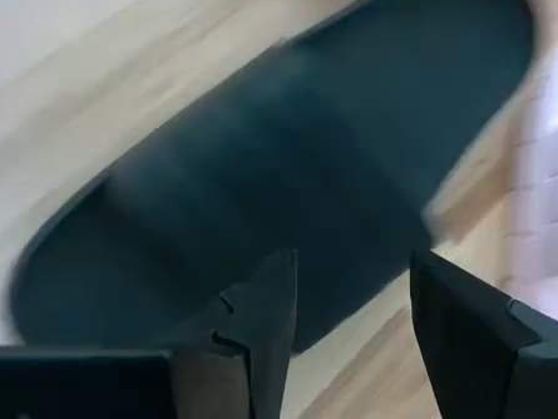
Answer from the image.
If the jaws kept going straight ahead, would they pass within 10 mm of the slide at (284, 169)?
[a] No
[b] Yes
a

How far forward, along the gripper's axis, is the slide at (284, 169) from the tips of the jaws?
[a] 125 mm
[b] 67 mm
b

